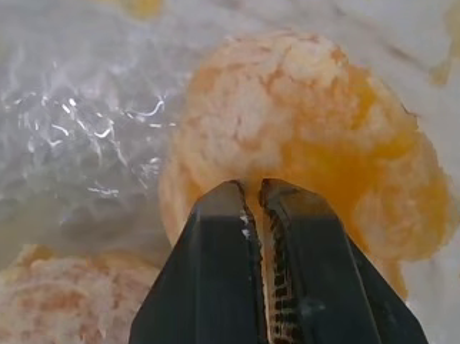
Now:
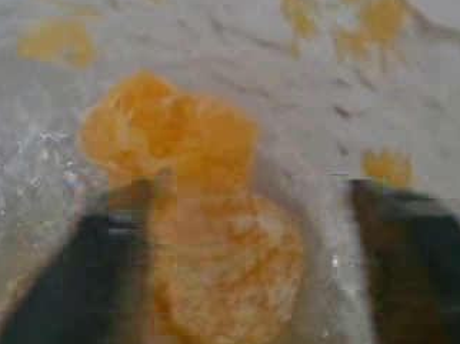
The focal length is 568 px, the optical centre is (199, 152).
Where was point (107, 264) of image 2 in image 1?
on the gripper
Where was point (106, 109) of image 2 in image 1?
moved
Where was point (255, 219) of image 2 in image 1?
moved
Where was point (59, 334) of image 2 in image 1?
on the gripper
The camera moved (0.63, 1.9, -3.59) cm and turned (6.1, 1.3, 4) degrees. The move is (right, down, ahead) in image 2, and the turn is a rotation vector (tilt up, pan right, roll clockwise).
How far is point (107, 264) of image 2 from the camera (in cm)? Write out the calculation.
Match in image 1: it moves with the camera, so can't triangulate
Depth ≈ 7.4 cm
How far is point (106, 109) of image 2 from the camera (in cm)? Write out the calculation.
Match in image 1: it moved, so can't triangulate
Depth ≈ 15.1 cm
